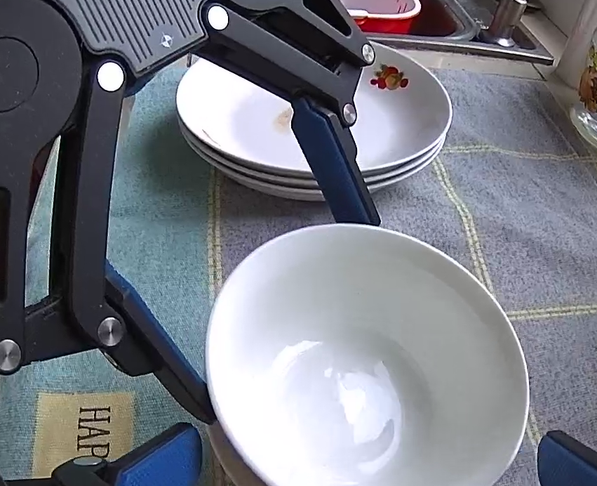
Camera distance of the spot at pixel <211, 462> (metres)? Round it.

0.22

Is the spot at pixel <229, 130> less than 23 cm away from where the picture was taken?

no

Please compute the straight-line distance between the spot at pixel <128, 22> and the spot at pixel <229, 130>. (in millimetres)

239

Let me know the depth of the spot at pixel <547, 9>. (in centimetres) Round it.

62

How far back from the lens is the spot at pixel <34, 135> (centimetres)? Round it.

11

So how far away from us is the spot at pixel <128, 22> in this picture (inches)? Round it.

5

